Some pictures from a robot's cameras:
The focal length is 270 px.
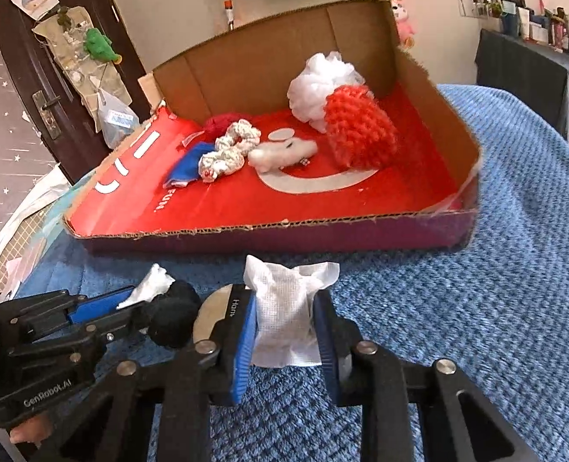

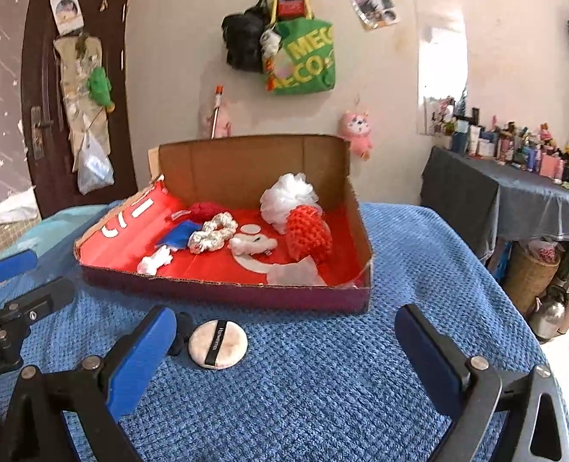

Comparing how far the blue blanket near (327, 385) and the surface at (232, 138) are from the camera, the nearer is the blue blanket near (327, 385).
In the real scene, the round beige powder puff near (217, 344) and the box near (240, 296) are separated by 0.054 metres, point to point.
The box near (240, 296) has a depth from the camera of 0.248 metres.
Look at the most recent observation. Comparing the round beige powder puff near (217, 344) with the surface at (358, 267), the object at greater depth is the surface at (358, 267).
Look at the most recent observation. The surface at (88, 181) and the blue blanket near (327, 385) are 1.416 metres apart.
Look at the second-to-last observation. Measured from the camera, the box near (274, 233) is 0.143 metres away.
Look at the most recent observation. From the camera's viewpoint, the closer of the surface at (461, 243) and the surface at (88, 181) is the surface at (461, 243).
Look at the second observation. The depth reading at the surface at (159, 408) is 0.157 metres.
